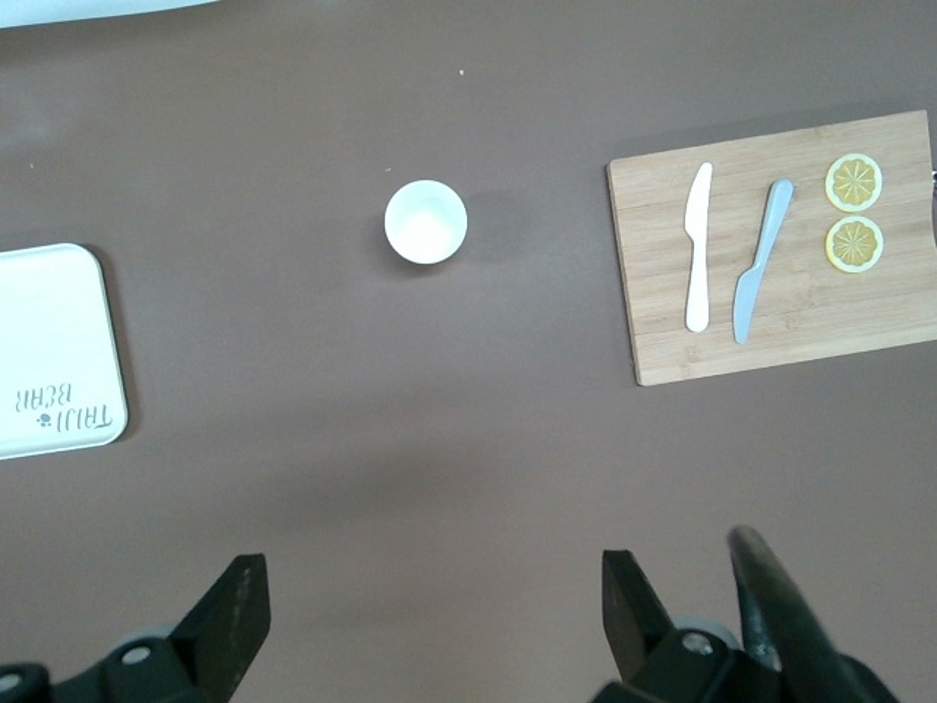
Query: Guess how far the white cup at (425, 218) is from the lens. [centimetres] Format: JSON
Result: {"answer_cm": 54.0}
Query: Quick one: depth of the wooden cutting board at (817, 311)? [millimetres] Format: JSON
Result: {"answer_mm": 591}
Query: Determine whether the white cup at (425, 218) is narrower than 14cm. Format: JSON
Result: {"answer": true}
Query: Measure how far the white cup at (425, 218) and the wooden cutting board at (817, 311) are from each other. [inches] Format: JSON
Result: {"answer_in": 16.5}
